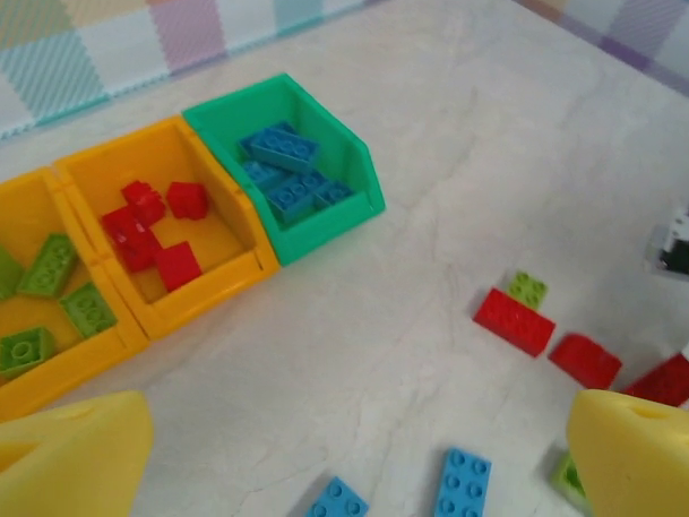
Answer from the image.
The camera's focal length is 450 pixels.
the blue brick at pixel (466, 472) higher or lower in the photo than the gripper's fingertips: lower
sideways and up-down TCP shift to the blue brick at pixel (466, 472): right by 0.08 m, down by 0.21 m
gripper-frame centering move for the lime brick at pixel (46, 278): left by 0.28 m, down by 0.13 m
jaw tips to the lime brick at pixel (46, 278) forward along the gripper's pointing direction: 0.27 m
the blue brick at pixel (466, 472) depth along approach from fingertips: 0.15 m
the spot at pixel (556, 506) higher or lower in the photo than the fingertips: lower
